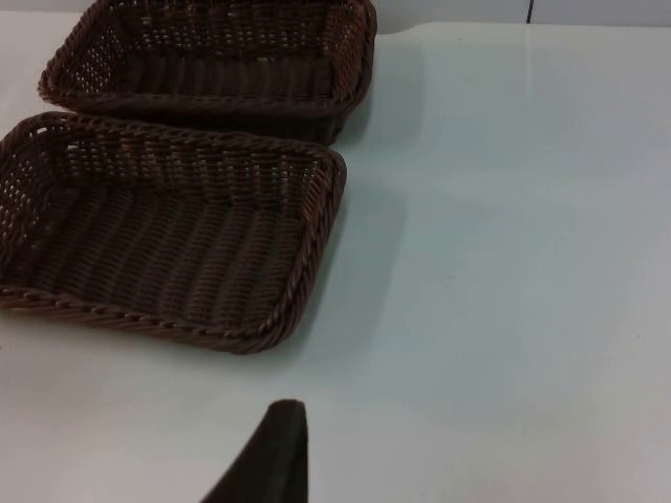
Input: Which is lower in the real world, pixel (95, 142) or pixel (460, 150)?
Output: pixel (460, 150)
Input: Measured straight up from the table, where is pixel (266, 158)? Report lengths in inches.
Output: 2.2 inches
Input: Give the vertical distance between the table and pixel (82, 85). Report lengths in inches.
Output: 1.7 inches
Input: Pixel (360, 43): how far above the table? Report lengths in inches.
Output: 2.5 inches
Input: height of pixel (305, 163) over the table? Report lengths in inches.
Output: 2.2 inches
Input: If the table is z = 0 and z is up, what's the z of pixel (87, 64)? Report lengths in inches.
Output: 2.0 inches
